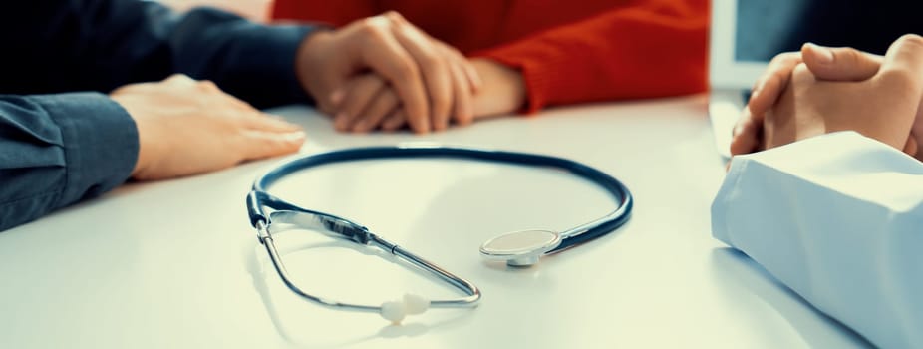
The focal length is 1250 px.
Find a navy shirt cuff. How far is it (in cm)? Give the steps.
Pixel: (93, 142)
Edge pixels: (76, 93), (109, 189)
Apparent size = √((109 − 76)² + (189 − 93)²) = 102 px
Physical size ≈ 8.0 cm
Depth = focal length × physical size ÷ apparent size = 1250 × 8.0 ÷ 102 = 98.0 cm
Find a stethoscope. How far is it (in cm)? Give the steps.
Pixel: (361, 235)
Edge pixels: (250, 223), (630, 214)
Apparent size = √((630 − 250)² + (223 − 214)²) = 380 px
Physical size ≈ 26.2 cm
Depth = focal length × physical size ÷ apparent size = 1250 × 26.2 ÷ 380 = 86.2 cm
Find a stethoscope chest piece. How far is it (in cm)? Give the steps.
Pixel: (520, 246)
Edge pixels: (480, 252), (560, 240)
Apparent size = √((560 − 480)² + (252 − 240)²) = 81 px
Physical size ≈ 5.3 cm
Depth = focal length × physical size ÷ apparent size = 1250 × 5.3 ÷ 81 = 81.8 cm
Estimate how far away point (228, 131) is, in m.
1.089
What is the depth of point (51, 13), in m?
1.387
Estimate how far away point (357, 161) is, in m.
1.095
